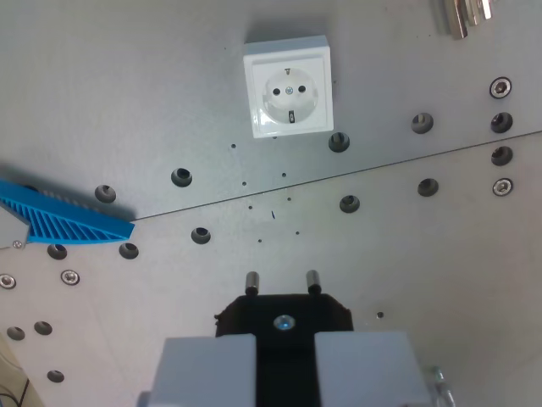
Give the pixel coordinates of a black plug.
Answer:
(284,318)

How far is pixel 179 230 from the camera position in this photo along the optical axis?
47.4 cm

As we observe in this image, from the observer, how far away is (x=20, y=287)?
1.639 ft

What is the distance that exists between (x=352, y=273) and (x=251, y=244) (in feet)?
0.335

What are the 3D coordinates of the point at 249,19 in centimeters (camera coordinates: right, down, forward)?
(-1.7, -14.0, 39.2)

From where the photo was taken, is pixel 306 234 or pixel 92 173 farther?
pixel 306 234

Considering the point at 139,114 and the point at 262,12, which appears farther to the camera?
the point at 139,114

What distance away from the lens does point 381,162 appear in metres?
0.446

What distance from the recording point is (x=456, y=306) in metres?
0.516

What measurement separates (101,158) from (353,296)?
0.881 ft

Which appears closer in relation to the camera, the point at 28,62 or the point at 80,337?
the point at 28,62

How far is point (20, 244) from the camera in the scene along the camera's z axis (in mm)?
435

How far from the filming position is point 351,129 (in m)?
0.432

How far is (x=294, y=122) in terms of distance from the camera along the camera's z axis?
0.378 metres

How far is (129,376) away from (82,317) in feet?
0.280

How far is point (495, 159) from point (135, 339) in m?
0.384

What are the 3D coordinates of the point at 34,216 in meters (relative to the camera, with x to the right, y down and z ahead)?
(-0.199, 0.009, 0.434)

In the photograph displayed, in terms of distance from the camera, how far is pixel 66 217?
1.418ft
